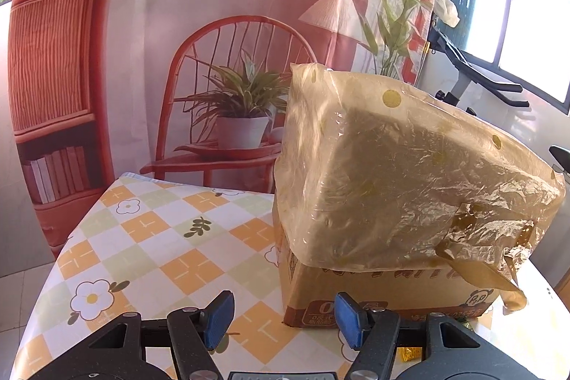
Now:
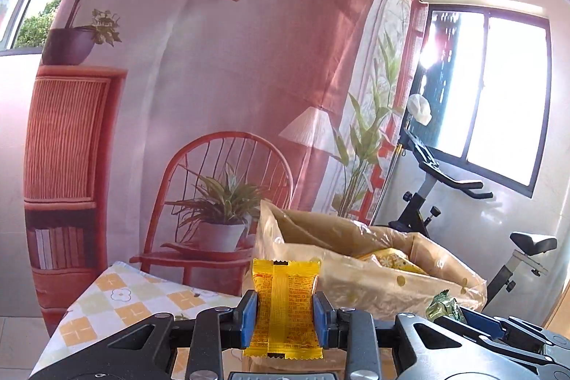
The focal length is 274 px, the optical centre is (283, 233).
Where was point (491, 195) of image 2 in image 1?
[527, 104]
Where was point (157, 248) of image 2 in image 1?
[171, 153]
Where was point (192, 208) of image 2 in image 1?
[206, 102]
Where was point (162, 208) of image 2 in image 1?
[171, 107]
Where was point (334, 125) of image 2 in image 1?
[360, 11]
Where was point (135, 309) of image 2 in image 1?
[145, 220]
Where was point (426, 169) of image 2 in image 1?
[460, 67]
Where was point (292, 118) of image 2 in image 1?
[312, 2]
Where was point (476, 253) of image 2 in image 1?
hidden
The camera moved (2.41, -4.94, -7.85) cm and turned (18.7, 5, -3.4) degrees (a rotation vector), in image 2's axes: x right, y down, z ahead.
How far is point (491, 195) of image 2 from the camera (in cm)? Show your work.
Match in image 1: (527, 104)
Lens distortion: too large to triangulate
Depth by eye ≈ 106.1 cm
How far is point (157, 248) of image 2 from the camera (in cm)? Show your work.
Match in image 1: (171, 153)
Lens distortion: too large to triangulate
Depth by eye ≈ 64.2 cm
